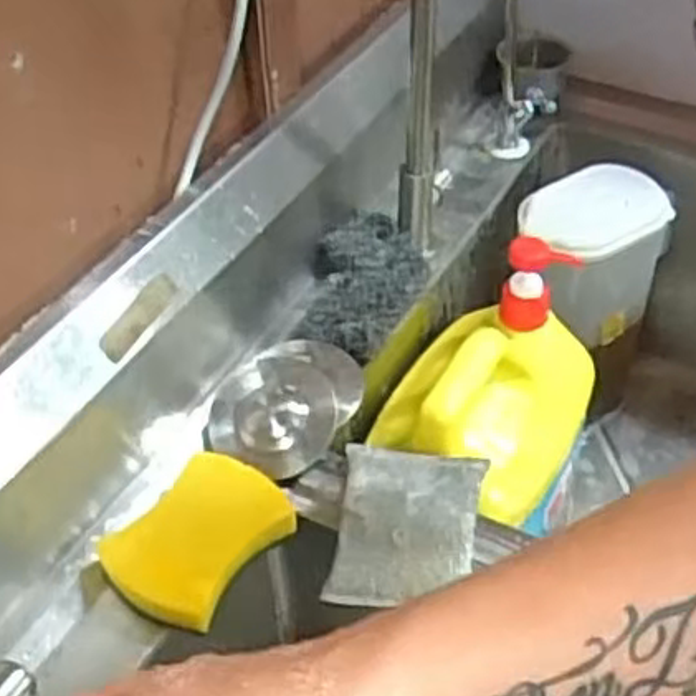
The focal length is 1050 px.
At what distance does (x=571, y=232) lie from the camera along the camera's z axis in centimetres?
88.0

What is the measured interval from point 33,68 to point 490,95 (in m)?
0.51

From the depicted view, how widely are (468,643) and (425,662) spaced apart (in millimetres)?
15

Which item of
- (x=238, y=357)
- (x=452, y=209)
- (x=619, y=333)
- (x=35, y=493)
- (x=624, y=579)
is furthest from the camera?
(x=619, y=333)

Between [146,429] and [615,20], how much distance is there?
605 mm

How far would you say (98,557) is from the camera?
640mm

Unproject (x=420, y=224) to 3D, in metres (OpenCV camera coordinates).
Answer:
(0.056, -0.096, 0.806)

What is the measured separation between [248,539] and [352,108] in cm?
34.6

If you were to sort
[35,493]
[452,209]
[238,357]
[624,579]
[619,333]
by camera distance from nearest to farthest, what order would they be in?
[624,579]
[35,493]
[238,357]
[452,209]
[619,333]

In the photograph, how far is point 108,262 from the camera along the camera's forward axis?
2.099 feet

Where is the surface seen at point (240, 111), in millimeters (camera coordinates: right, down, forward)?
(-76, -167, 736)

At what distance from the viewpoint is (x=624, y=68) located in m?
0.98

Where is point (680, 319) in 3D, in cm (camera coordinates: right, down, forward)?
(33.7, -2.8, 104.1)

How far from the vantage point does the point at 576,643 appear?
13.19 inches

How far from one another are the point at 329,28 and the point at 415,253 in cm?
22.0

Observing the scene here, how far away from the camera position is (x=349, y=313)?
753 mm

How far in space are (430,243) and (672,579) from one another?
21.61 inches

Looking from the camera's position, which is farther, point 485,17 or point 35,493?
point 485,17

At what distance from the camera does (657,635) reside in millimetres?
332

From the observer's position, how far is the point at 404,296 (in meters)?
0.76

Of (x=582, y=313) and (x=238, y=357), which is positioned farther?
(x=582, y=313)

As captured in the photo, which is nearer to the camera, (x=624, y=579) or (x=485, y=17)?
(x=624, y=579)

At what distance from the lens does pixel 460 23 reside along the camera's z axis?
2.964 ft
